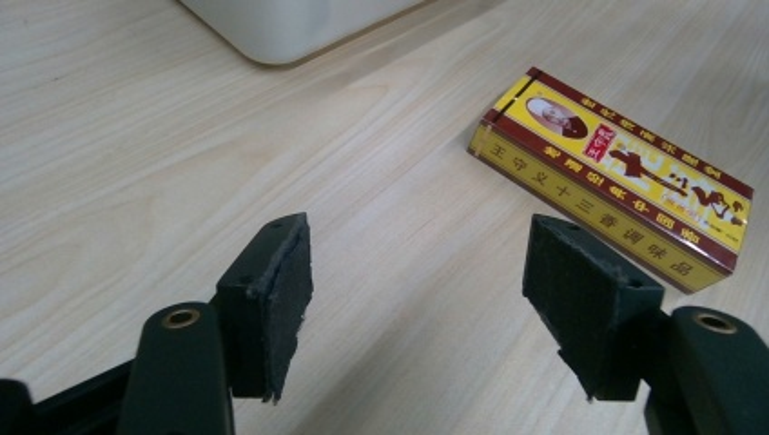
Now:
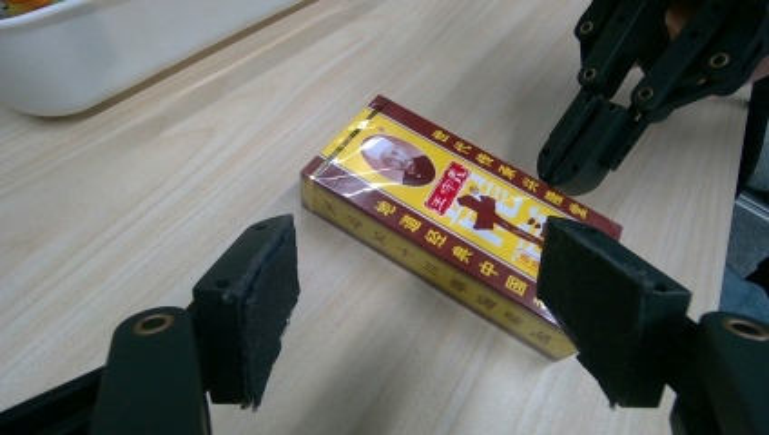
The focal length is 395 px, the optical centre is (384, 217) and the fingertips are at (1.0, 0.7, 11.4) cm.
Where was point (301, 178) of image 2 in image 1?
[480, 125]
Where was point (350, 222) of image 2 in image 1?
[516, 164]
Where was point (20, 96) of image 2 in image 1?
[251, 45]
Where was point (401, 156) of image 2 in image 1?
[559, 115]
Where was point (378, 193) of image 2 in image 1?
[544, 140]
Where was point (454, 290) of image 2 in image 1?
[602, 226]
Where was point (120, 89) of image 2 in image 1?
[320, 46]
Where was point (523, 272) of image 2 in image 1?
[670, 212]
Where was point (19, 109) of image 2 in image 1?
[247, 56]
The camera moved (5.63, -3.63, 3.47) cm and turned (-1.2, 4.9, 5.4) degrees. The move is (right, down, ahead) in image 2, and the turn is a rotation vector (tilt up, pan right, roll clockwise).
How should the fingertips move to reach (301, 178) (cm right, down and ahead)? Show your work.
Same point in image 1: (480, 125)
Lens distortion: small
Corrected for the turn = (480, 125) rotated by (1.2, -4.9, -5.4) degrees = (436, 111)
Disparity in x = 436 − 301 = 135 px
Pixels from centre = 436 − 384 = 52 px
Depth = (focal length × move right − pixels from centre × move ahead) ÷ disparity = (395 × 5.63 − 52 × 3.47) ÷ 135 = (2223.85 − 180.44) ÷ 135 = 2043.41 ÷ 135 = 15.1 cm
Right of the camera = (x − centre x) × depth ÷ focal length = (301 − 384) × 15.1 ÷ 395 = -3.2 cm
Down from the camera = (y − centre y) × depth ÷ focal length = (178 − 217) × 15.1 ÷ 395 = -1.5 cm
From the fingertips = (right, down, depth) − fingertips = (-3.2, -1.5, 15.1) − (1.0, 0.7, 11.4) = (-4.2, -2.2, 3.7) cm
Between the fingers? no
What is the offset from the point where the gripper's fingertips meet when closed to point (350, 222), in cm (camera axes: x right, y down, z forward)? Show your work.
Same point in image 1: (516, 164)
Lens distortion: small
Corrected for the turn = (516, 164) rotated by (1.2, -4.9, -5.4) degrees = (474, 147)
Disparity in x = 474 − 350 = 124 px
Pixels from centre = 474 − 384 = 90 px
Depth = (focal length × move right − pixels from centre × move ahead) ÷ disparity = (395 × 5.63 − 90 × 3.47) ÷ 124 = (2223.85 − 312.3) ÷ 124 = 1911.55 ÷ 124 = 15.4 cm
Right of the camera = (x − centre x) × depth ÷ focal length = (350 − 384) × 15.4 ÷ 395 = -1.3 cm
Down from the camera = (y − centre y) × depth ÷ focal length = (222 − 217) × 15.4 ÷ 395 = 0.2 cm
From the fingertips = (right, down, depth) − fingertips = (-1.3, 0.2, 15.4) − (1.0, 0.7, 11.4) = (-2.3, -0.5, 4.0) cm
Between the fingers? no
